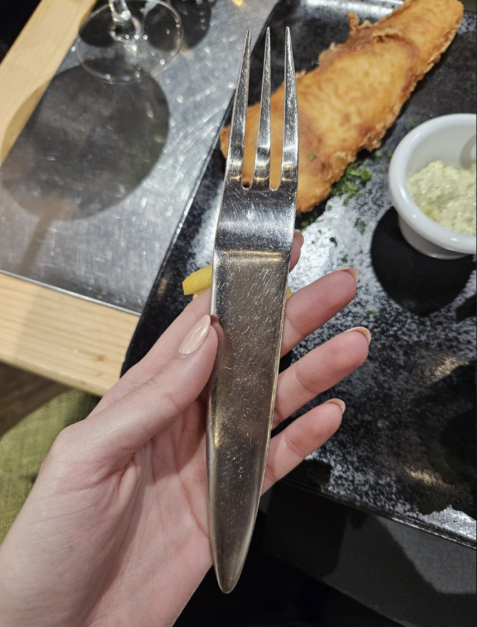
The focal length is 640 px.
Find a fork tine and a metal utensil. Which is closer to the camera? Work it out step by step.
Fork tine: at (264, 122), depth ≈ 23.7 cm
Metal utensil: at (247, 319), depth ≈ 20.8 cm
Comparison: 20.8 < 23.7
Closer: metal utensil
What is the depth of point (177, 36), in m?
0.34
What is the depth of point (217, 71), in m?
0.33
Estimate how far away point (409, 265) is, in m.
0.28
